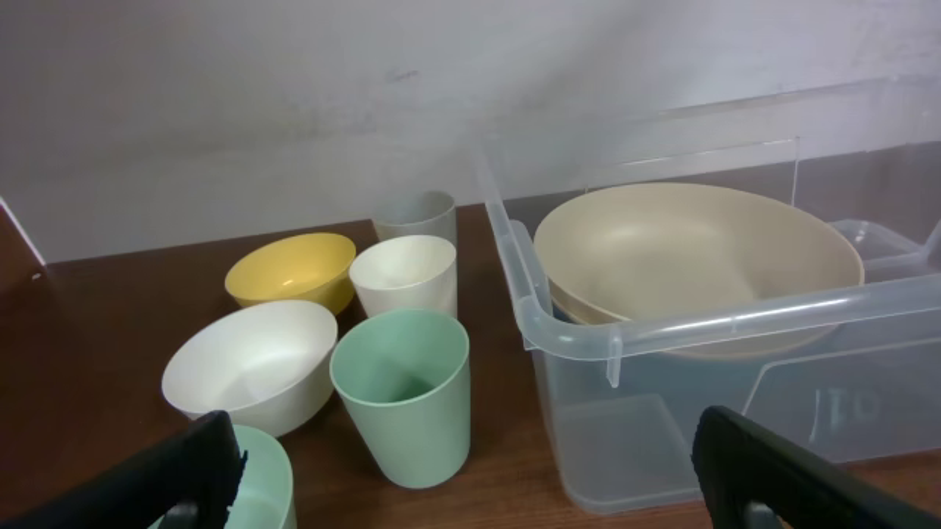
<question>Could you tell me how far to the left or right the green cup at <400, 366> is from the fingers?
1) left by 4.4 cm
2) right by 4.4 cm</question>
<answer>1</answer>
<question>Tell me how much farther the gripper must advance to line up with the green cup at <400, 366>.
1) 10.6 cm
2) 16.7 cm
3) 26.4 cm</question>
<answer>2</answer>
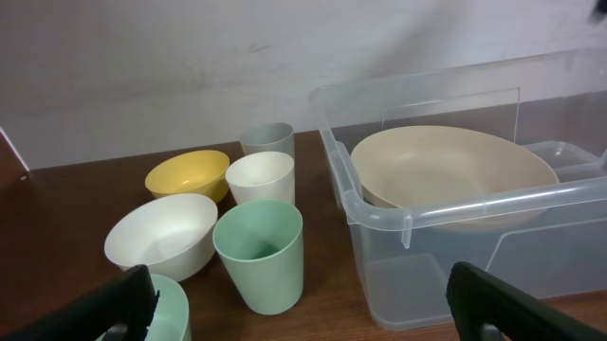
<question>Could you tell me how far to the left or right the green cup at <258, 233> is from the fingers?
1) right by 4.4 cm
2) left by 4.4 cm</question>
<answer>2</answer>
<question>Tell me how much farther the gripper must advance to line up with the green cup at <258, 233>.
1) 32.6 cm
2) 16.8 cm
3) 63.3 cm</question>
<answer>2</answer>
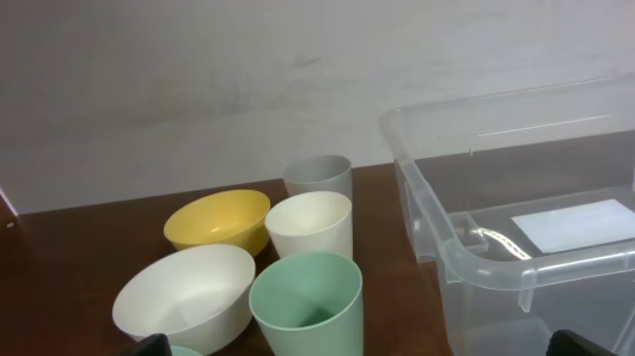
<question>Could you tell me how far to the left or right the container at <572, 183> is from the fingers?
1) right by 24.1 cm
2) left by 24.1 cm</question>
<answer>1</answer>
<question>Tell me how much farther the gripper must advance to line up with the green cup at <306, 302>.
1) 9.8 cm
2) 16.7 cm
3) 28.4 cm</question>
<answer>2</answer>
